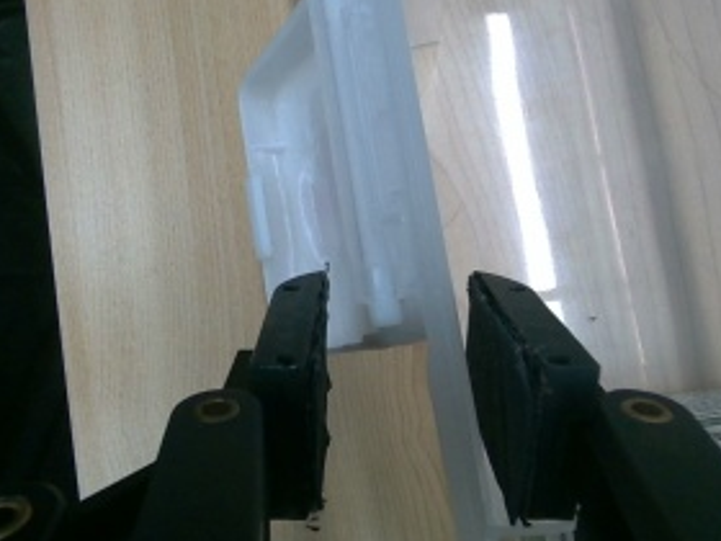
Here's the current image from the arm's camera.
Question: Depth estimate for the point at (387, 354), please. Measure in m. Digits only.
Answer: 0.177

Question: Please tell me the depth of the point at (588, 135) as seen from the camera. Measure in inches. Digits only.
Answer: 7.0

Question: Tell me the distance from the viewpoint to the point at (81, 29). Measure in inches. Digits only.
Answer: 7.8

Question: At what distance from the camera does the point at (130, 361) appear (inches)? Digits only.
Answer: 7.2

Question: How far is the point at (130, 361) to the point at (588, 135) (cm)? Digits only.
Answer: 16.5

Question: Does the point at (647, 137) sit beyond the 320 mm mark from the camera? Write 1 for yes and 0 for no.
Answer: 0

